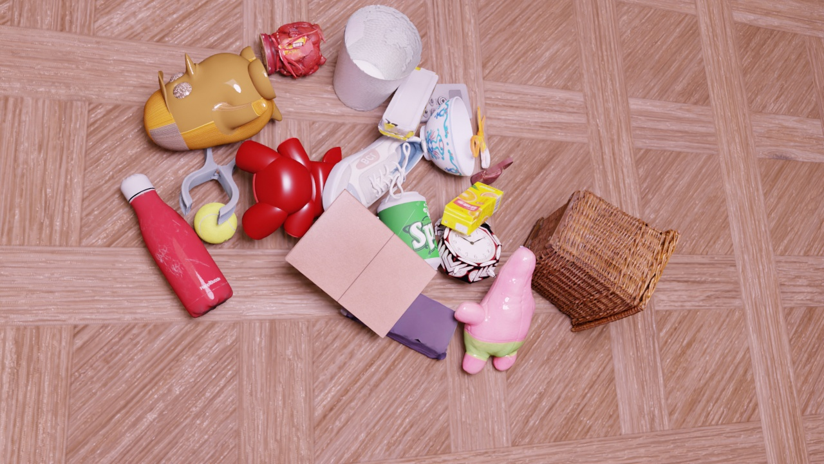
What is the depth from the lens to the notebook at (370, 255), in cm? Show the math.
Opposite edges: (314, 223), (411, 304)
Physical size across the view ~ 20.1 cm
Size in the image = sqrt((411 - 314)**2 + (304 - 223)**2) = 126 px
Focal length ~ 590 px
Depth = focal length * physical size / size in the image = 590 * 20.1 / 126 = 94.1 cm
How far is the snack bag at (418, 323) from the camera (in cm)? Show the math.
Opposite edges: (391, 328), (446, 355)
Physical size across the view ~ 10.6 cm
Size in the image = sqrt((446 - 391)**2 + (355 - 328)**2) = 61 px
Depth = focal length * physical size / size in the image = 590 * 10.6 / 61 = 102.5 cm
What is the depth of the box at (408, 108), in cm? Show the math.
Opposite edges: (424, 68), (392, 137)
Physical size across the view ~ 13.6 cm
Size in the image = sqrt((424 - 392)**2 + (137 - 68)**2) = 76 px
Depth = focal length * physical size / size in the image = 590 * 13.6 / 76 = 105.6 cm
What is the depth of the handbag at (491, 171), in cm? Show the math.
Opposite edges: (470, 182), (513, 162)
Physical size across the view ~ 8.8 cm
Size in the image = sqrt((513 - 470)**2 + (182 - 162)**2) = 47 px
Depth = focal length * physical size / size in the image = 590 * 8.8 / 47 = 110.5 cm
